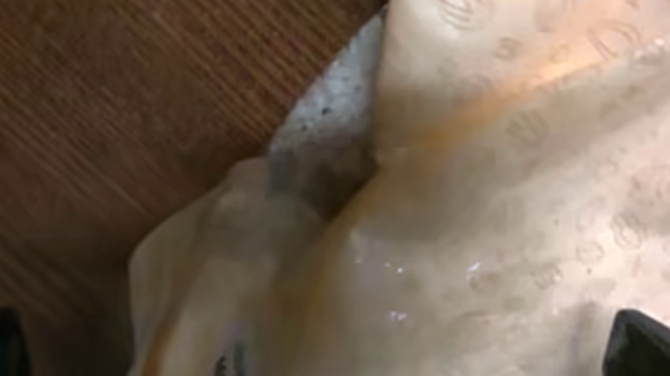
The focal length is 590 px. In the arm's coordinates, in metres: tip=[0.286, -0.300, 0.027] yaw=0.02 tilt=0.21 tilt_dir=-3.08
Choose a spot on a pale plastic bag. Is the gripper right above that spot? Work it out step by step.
Pale plastic bag: pixel (636, 107)
Going straight down, the gripper lands at: (350, 221)
Offset right in the picture: about 0.048 m
Offset up in the picture: about 0.034 m
Picture right, in the arm's axes = (cos(yaw), sin(yaw)) = (cos(0.02), sin(0.02)) = (1.000, 0.020)
Picture up, in the arm's axes = (-sin(yaw), cos(yaw)) = (-0.020, 1.000)
Move = offset right * picture right + offset up * picture up = 0.048 * (1.000, 0.020) + 0.034 * (-0.020, 1.000) = (0.047, 0.035) m
New position = tip + move = (0.286, -0.300) + (0.047, 0.035) = (0.333, -0.265) m
Distance to move = sqrt(0.047^2 + 0.035^2) = 0.059 m
Lined up (within 0.02 m)? 0.059 >= 0.02, so no
